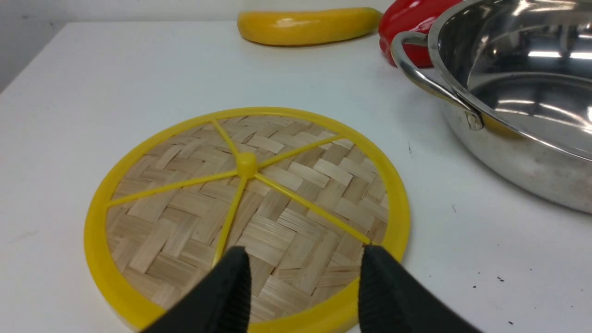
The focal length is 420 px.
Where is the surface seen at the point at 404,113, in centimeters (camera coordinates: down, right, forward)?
(-5.5, 10.0, 39.2)

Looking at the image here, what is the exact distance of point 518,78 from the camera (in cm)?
41.3

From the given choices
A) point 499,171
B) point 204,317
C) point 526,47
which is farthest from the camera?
point 526,47

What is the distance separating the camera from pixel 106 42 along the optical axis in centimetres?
49.8

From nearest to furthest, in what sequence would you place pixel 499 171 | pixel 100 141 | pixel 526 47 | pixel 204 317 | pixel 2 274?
pixel 204 317 < pixel 2 274 < pixel 499 171 < pixel 100 141 < pixel 526 47

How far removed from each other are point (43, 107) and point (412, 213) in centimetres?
35.3

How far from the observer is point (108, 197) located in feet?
0.95

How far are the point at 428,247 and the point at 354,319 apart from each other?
0.270 feet

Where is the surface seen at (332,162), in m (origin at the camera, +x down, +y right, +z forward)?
(-0.007, 0.025, 0.306)

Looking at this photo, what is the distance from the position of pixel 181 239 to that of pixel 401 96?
0.855 feet

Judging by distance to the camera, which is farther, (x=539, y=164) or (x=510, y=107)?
(x=510, y=107)

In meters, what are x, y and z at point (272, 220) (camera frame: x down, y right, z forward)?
(0.031, -0.016, 0.261)

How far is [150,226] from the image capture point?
26.6cm

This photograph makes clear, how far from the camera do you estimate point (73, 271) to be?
26.9 centimetres

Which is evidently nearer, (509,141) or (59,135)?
(509,141)

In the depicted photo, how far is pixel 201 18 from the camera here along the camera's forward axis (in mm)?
543

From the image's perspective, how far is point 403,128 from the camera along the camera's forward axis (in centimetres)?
37.6

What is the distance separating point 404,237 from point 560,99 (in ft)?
0.79

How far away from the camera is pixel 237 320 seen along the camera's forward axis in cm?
9.6

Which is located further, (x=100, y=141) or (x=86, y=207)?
(x=100, y=141)

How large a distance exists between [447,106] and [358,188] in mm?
92

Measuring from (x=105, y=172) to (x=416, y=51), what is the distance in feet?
0.96

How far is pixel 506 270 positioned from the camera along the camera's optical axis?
10.63 inches
